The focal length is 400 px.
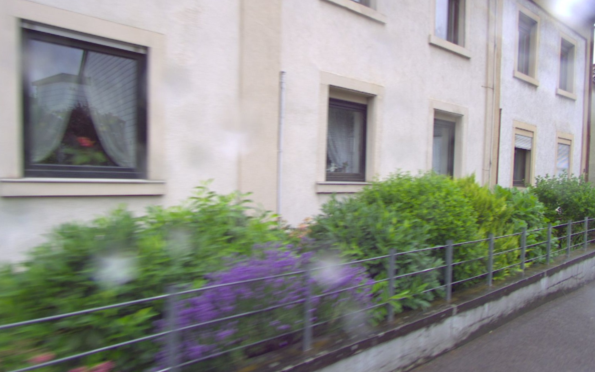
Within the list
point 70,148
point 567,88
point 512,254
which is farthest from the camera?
point 567,88

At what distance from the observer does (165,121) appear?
4.37m

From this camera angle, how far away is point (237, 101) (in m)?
4.98

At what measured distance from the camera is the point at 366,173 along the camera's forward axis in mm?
6730

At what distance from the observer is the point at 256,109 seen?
5.02 m

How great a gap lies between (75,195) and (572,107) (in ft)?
44.0

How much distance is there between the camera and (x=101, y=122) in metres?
4.18

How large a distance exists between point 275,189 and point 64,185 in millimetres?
2484

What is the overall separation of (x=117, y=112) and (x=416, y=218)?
3361 millimetres

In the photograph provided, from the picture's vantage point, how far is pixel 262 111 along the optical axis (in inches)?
203

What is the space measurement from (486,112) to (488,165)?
109cm

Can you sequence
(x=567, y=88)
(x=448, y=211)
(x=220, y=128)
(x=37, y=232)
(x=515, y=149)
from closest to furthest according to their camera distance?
(x=37, y=232)
(x=448, y=211)
(x=220, y=128)
(x=515, y=149)
(x=567, y=88)

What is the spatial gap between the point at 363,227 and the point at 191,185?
2.01 meters

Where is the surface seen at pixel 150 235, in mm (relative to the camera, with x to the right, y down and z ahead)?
(-1014, 327, 2742)

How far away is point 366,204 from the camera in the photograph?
4.63 meters

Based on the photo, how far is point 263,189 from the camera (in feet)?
17.0

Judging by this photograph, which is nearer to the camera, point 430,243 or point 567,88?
point 430,243

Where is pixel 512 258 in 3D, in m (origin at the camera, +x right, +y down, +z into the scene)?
(2.75, 0.90, 5.30)

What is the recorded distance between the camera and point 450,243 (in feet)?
13.9

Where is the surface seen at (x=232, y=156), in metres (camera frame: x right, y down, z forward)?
(-0.79, -0.35, 4.94)

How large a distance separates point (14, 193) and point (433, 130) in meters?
7.59

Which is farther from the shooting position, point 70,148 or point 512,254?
point 512,254

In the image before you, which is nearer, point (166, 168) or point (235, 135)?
point (166, 168)
